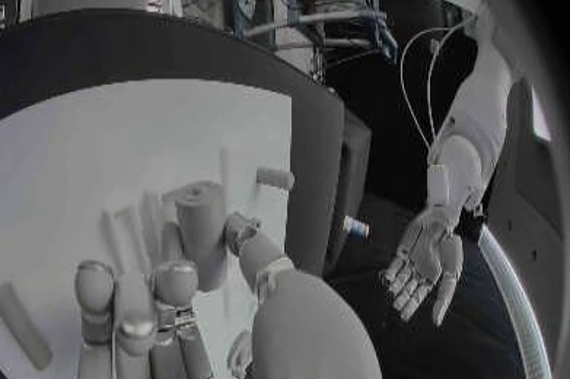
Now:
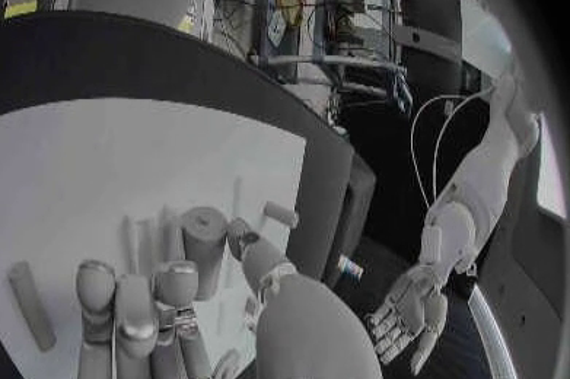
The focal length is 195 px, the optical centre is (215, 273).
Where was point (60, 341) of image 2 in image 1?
[56, 357]
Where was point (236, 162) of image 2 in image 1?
[218, 131]
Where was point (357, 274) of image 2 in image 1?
[365, 232]
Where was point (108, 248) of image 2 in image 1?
[91, 249]
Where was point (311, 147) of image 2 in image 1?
[298, 105]
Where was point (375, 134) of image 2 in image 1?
[364, 88]
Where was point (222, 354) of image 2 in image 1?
[234, 338]
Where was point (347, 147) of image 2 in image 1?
[337, 103]
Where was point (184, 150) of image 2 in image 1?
[157, 129]
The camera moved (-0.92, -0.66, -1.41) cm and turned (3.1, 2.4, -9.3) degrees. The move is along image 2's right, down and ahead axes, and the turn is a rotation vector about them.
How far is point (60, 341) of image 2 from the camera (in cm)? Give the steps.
Match in image 1: (56, 357)
Lens distortion: too large to triangulate
Depth: about 12.1 cm
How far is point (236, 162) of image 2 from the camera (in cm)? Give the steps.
Match in image 1: (218, 131)
Lens distortion: too large to triangulate
Depth: about 18.1 cm
